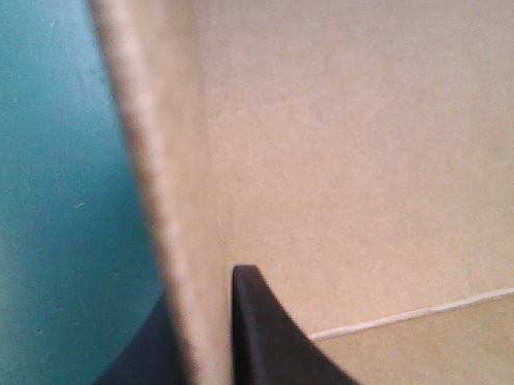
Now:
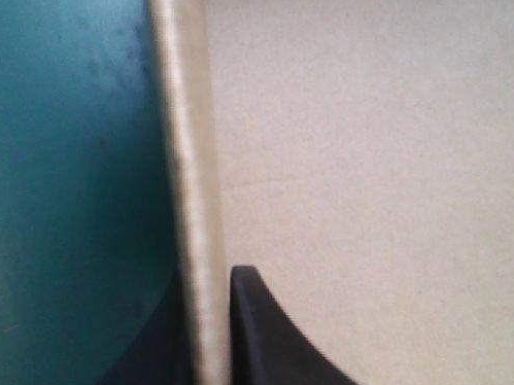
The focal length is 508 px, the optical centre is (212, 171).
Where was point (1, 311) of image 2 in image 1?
[69, 199]
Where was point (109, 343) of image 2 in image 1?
[142, 222]
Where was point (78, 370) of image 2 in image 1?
[121, 241]
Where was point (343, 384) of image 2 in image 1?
on the gripper
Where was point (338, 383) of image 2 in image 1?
on the gripper
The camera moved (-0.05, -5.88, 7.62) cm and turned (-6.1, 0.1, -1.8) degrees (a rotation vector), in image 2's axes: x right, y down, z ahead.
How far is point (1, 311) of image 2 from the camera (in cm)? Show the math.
In image 1: (69, 199)
Lens distortion: small
Corrected for the turn = (69, 199) rotated by (6.1, -0.1, 1.8) degrees = (68, 140)
Shift in y = 140 − 311 = -171 px
Pixels from centre = 140 − 171 = -31 px
Depth = (focal length × move down − pixels from centre × move ahead) / shift = (508 × (-5.88) − (-31) × 7.62) / (-171) = (-2987.04 − (-236.22)) / (-171) = -2750.82 / (-171) = 16.1 cm
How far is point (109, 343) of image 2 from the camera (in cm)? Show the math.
In image 1: (142, 222)
Lens distortion: small
Corrected for the turn = (142, 222) rotated by (6.1, -0.1, 1.8) degrees = (141, 166)
Shift in y = 166 − 343 = -177 px
Pixels from centre = 166 − 171 = -5 px
Depth = (focal length × move down − pixels from centre × move ahead) / shift = (508 × (-5.88) − (-5) × 7.62) / (-177) = (-2987.04 − (-38.1)) / (-177) = -2948.94 / (-177) = 16.7 cm
